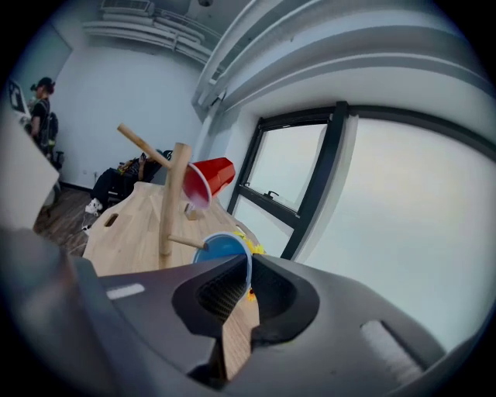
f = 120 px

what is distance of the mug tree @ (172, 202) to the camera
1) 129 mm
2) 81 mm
1)
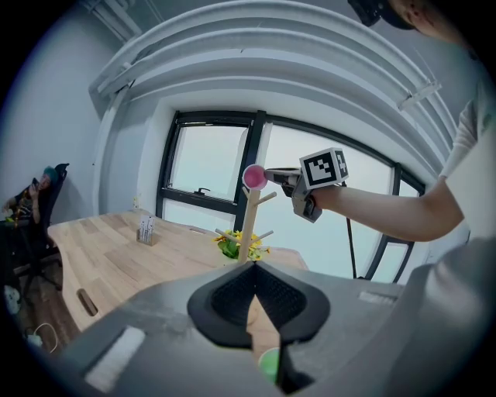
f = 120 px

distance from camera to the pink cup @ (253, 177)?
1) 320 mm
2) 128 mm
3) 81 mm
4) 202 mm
1)
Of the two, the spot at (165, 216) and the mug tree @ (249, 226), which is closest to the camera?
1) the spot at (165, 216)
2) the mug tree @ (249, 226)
2)
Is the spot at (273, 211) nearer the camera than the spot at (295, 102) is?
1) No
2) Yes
1)
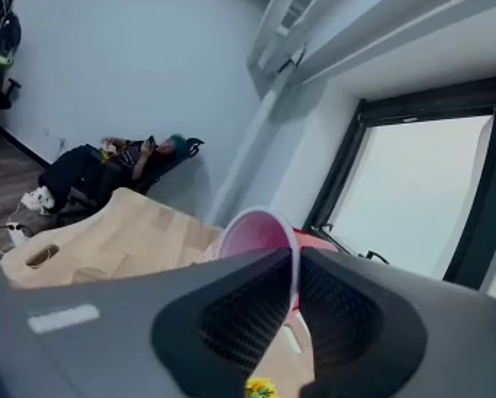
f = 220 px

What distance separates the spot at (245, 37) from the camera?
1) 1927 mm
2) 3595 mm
1)
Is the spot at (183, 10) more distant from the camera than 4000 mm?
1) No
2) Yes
1)
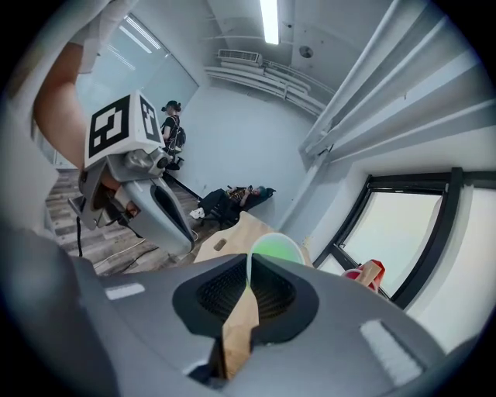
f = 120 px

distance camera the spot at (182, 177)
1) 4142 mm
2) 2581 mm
2)
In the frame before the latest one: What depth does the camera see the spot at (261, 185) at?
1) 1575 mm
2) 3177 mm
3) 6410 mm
1)
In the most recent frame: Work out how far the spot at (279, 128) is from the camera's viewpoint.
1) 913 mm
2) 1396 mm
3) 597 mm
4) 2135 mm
4)
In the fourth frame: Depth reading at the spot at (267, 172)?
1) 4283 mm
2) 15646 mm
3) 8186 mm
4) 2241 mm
4)
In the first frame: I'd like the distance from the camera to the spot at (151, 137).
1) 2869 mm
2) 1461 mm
2)
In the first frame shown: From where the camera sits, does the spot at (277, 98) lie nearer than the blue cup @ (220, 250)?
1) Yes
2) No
2)
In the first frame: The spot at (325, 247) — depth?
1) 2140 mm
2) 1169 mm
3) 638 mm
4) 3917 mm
3)
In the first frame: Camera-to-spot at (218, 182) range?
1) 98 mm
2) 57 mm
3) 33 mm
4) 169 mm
4)
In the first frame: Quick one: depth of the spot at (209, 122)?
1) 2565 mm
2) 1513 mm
2)
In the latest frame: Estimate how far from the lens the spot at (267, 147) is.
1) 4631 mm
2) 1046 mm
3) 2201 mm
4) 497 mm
3)
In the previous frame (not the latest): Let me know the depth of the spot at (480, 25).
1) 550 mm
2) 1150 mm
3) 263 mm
3)
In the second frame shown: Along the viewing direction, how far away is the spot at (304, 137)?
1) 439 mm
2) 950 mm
2)
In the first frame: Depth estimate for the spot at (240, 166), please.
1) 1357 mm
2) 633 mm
1)
